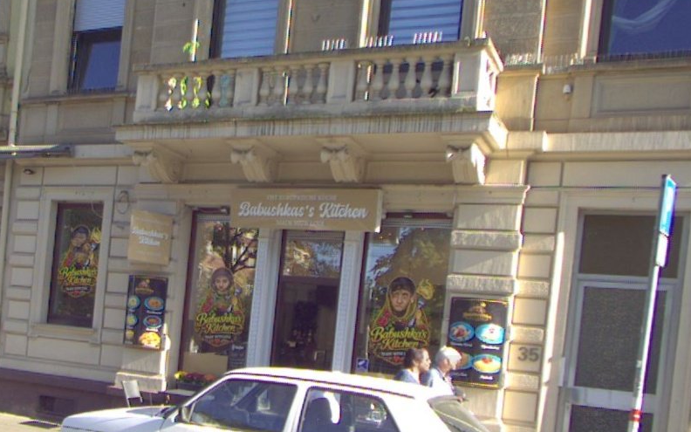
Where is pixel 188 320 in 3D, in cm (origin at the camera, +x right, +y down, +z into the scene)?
(-223, 140, 1211)

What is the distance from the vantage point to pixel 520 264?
10697mm

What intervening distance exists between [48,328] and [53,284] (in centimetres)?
72

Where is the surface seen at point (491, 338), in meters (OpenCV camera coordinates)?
(1.64, 1.37, 10.45)

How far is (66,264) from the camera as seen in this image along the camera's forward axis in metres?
12.9

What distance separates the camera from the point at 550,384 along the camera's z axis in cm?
1042

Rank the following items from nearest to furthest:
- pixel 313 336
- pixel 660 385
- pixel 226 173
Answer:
pixel 660 385 < pixel 226 173 < pixel 313 336

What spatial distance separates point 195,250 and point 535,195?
15.1ft

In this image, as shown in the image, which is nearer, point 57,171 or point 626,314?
point 626,314

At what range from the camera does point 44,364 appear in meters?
12.5

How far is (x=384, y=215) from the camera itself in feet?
37.0

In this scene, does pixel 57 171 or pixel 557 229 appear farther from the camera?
pixel 57 171

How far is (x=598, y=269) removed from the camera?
1068cm

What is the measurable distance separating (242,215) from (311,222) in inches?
38.1

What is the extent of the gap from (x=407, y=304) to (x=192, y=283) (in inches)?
124

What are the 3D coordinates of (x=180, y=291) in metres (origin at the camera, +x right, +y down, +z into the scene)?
(-2.33, 1.00, 12.08)

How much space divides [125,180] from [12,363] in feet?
10.9

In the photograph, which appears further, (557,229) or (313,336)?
(313,336)

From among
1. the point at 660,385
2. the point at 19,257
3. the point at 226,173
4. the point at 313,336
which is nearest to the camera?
the point at 660,385

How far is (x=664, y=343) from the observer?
10261 millimetres

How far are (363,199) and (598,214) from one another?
2.62 metres

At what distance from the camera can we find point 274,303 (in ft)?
38.7

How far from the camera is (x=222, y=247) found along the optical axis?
17734mm
